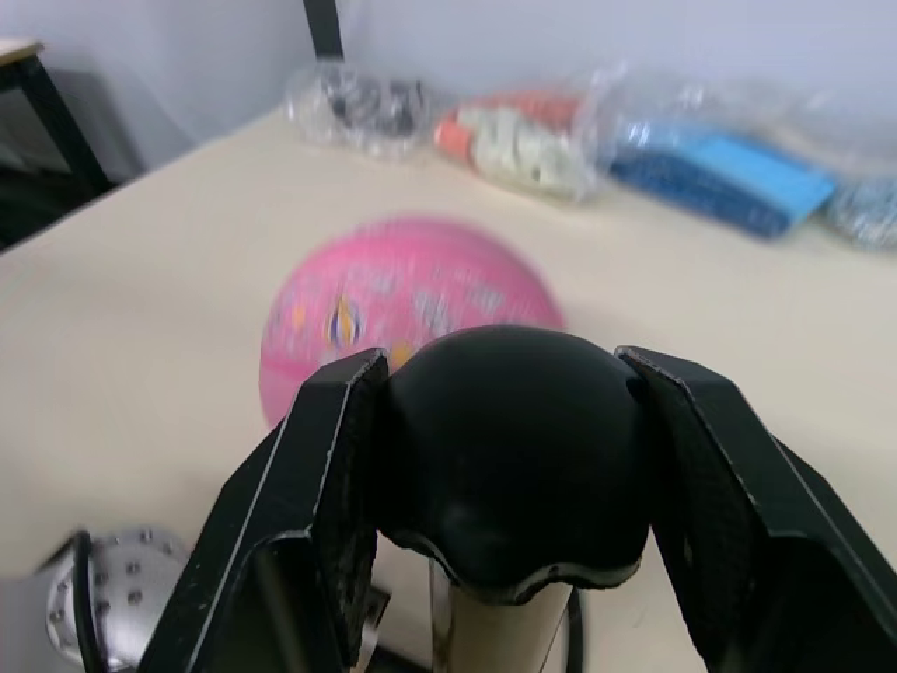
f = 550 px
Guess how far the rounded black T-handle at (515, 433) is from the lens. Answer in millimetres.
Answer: 73 millimetres
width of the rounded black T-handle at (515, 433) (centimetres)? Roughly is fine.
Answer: 4 centimetres
